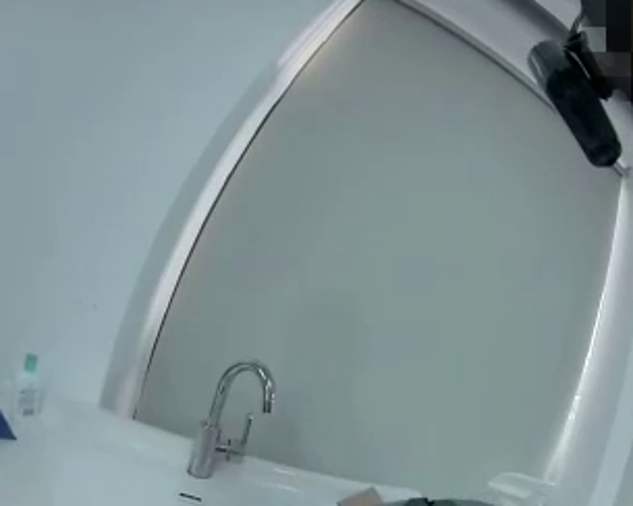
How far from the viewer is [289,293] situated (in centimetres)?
89.7

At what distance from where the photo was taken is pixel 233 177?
97.2 cm

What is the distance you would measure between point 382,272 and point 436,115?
2.149ft

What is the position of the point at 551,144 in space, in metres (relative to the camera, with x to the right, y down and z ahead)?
(1.008, -0.580, 1.211)

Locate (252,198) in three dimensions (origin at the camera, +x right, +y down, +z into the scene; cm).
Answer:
(-18.3, -15.7, 96.0)

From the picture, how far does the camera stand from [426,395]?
0.86 metres

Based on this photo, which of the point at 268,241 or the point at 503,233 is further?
the point at 503,233

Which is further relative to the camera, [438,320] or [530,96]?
[530,96]

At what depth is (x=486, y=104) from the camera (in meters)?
1.19

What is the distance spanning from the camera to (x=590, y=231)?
3.717 ft

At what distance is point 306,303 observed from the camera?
894 millimetres

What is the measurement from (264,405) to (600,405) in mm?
1324

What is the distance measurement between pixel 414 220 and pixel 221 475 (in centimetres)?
88.0

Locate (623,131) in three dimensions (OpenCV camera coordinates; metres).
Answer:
(1.470, -0.778, 1.158)

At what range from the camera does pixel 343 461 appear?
30.66 inches

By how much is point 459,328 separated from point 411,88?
0.91 meters

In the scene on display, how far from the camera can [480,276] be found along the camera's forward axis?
985 millimetres

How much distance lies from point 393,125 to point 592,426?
56.54 inches

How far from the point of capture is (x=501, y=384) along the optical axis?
89.5 centimetres

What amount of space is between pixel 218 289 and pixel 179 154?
0.35 metres

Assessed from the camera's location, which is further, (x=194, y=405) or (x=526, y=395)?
(x=526, y=395)
